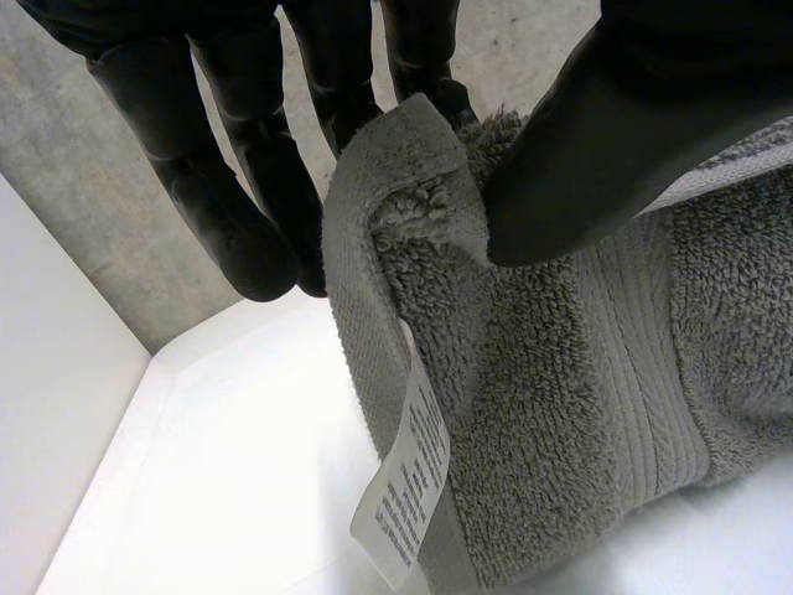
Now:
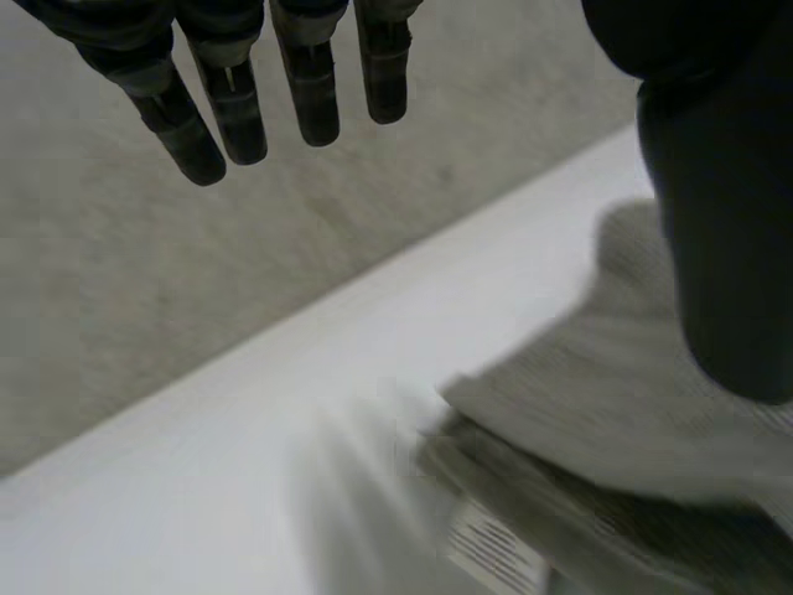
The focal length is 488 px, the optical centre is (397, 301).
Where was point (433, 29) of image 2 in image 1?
out of view
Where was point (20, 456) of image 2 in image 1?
[220, 301]
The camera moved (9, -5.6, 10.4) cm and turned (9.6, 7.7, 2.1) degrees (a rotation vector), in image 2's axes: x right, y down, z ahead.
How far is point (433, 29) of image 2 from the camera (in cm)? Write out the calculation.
Same point in image 1: out of view, so can't triangulate
Estimated depth ≈ 66.9 cm
